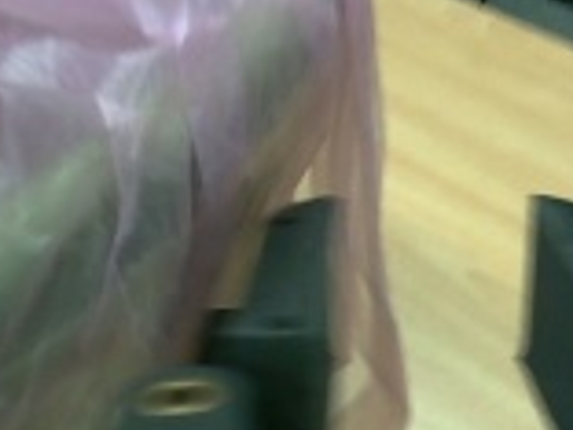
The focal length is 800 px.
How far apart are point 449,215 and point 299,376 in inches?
11.22

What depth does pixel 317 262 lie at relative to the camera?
3.31 inches

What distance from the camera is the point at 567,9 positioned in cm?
169.1

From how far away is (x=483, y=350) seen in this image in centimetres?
29.5

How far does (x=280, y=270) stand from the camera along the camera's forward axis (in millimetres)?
83

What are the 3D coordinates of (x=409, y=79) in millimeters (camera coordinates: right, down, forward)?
(66, -72, 418)

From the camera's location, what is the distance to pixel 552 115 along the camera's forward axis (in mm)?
396

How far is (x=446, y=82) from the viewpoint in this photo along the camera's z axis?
1.360ft

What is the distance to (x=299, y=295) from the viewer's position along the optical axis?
3.02 inches

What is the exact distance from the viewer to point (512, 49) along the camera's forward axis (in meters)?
0.438

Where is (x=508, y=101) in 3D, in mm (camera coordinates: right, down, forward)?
(116, -59, 404)

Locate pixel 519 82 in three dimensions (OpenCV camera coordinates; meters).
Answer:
(0.125, -0.071, 0.415)

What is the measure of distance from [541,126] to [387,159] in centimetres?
8.4

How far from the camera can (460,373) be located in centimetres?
28.8
